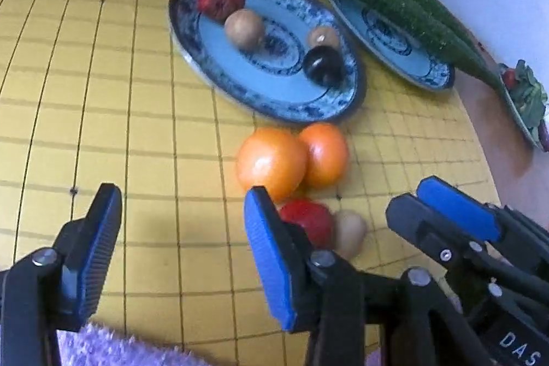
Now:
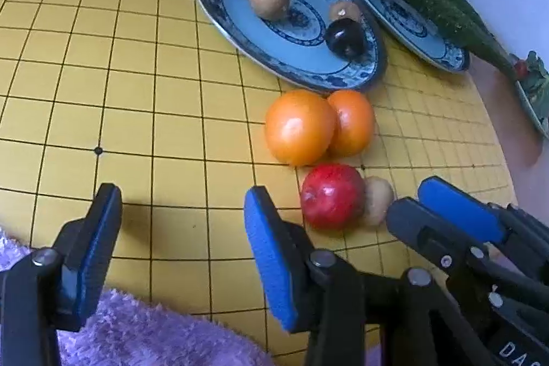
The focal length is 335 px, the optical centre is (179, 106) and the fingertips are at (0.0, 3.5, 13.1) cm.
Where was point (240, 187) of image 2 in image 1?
[212, 223]
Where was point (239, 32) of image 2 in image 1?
[214, 65]
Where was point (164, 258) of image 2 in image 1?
[137, 294]
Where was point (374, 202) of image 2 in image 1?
[345, 236]
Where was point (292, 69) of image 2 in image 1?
[267, 101]
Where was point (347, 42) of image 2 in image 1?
[325, 69]
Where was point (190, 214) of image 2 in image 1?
[162, 252]
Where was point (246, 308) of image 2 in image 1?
[217, 339]
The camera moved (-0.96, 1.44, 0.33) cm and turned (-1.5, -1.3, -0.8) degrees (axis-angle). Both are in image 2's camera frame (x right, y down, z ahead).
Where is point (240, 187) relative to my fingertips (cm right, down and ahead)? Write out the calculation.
Match in image 1: (212, 223)
Lens distortion: too large to triangulate
Estimated depth: about 14.6 cm
Right of the camera: about 2.8 cm
Down from the camera: about 3.6 cm
From the fingertips = (right, down, depth) - fingertips = (2.8, 3.6, 14.6) - (0.0, 3.5, 13.1) = (2.8, 0.1, 1.5) cm
Would the fingertips close on that exact spot? maybe
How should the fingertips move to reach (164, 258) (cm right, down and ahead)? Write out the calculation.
Match in image 1: (137, 294)
Lens distortion: too large to triangulate
Estimated depth: about 12.2 cm
Right of the camera: about -0.6 cm
Down from the camera: about 6.0 cm
From the fingertips = (right, down, depth) - fingertips = (-0.6, 6.0, 12.2) - (0.0, 3.5, 13.1) = (-0.6, 2.5, -0.9) cm
Would the fingertips close on that exact spot? no
